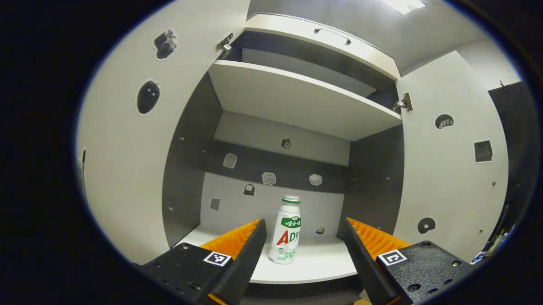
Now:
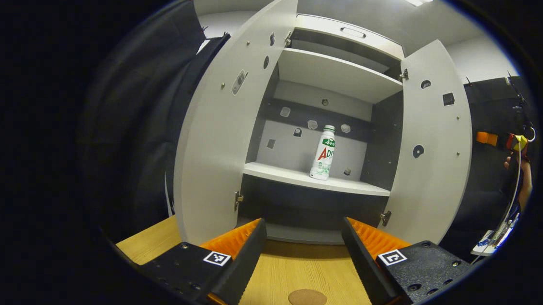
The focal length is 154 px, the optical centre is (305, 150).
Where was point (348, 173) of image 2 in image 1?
[322, 231]
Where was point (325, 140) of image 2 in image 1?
[285, 220]
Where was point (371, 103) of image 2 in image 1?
[349, 140]
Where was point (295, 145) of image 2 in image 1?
[247, 206]
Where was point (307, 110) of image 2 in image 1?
[261, 158]
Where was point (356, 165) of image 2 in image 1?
[332, 222]
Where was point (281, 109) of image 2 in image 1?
[224, 157]
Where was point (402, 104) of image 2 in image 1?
[402, 149]
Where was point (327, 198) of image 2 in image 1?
hidden
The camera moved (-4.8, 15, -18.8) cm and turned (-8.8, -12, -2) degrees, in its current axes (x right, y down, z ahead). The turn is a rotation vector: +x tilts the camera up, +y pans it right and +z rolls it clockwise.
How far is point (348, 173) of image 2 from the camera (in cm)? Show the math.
Match in image 1: (322, 231)
Lens distortion: too large to triangulate
Estimated depth ≈ 71.9 cm
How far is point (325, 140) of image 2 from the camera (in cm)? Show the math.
Match in image 1: (285, 220)
Lens distortion: too large to triangulate
Estimated depth ≈ 49.3 cm
